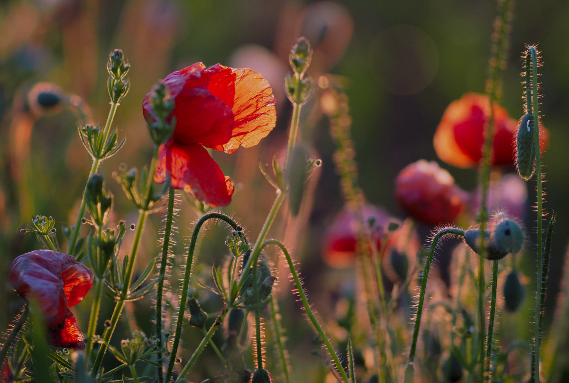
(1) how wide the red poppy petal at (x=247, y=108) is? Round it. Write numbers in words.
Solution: three centimetres
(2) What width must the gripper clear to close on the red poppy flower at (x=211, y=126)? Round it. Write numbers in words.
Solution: five centimetres
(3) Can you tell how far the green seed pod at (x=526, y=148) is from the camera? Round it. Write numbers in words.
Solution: twenty-nine centimetres
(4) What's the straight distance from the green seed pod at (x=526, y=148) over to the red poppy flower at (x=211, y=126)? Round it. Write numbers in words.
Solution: twelve centimetres
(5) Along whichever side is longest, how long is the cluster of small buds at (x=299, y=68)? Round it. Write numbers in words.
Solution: two centimetres
